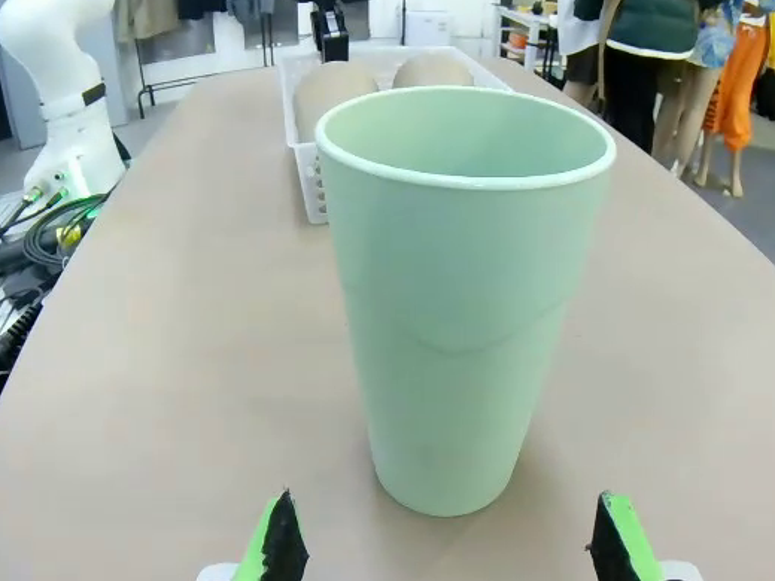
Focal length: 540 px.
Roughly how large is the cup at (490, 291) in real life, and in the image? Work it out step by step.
True span: about 14.4 cm
Endpoints: (455, 87), (518, 453)
Apparent span = sqrt((518 - 455)^2 + (453 - 87)^2) = 371 px
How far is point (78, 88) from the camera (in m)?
0.64
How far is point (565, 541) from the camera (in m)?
0.22
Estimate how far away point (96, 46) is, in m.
2.72
